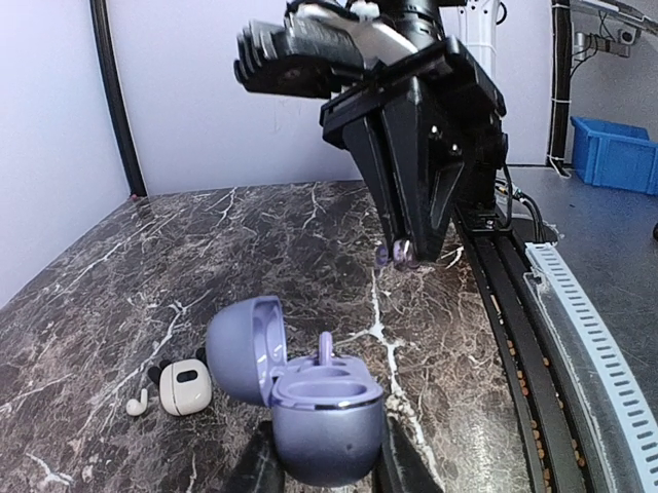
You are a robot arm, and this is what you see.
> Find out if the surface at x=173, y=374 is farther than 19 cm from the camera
Yes.
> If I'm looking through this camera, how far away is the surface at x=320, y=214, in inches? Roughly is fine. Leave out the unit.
22
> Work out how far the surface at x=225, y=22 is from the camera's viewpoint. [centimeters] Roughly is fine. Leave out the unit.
62
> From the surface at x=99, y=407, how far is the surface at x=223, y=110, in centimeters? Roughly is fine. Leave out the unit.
65
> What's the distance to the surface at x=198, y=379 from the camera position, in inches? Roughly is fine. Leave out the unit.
10
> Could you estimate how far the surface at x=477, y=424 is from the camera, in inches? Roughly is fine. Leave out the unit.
9
